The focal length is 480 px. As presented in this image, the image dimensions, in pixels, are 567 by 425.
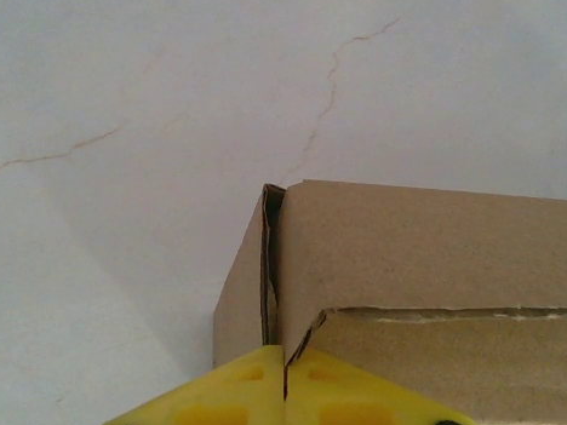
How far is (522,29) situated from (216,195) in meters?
0.30

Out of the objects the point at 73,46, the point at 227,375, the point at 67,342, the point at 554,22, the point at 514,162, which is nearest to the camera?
the point at 227,375

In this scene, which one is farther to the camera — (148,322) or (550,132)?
(550,132)

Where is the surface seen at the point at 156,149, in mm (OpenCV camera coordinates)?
(-76, -38, 284)

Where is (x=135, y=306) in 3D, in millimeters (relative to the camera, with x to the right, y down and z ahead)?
(-77, 49, 248)

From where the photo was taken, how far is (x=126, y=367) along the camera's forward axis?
9.30 inches

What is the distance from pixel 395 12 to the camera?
0.37 m

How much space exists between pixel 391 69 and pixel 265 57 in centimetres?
9.4

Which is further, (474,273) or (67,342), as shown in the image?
(67,342)

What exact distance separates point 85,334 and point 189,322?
51 millimetres

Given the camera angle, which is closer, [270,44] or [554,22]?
[270,44]

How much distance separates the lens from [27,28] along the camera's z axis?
0.977 feet

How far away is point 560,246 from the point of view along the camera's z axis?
110 mm

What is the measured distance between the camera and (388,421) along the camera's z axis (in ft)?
0.23

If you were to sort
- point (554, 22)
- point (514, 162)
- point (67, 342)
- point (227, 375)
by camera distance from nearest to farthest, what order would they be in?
point (227, 375) < point (67, 342) < point (514, 162) < point (554, 22)

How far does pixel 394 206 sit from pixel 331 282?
0.107ft

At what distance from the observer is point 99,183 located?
26.9 cm

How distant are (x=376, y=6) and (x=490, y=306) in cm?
33.4

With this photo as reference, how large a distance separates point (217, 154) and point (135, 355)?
124 millimetres

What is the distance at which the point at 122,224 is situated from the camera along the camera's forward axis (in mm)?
263

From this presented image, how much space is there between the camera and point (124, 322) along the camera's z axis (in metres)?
0.24

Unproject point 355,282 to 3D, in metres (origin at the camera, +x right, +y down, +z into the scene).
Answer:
(0.013, 0.012, 0.086)

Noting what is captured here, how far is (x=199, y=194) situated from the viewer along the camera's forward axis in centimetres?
27.9
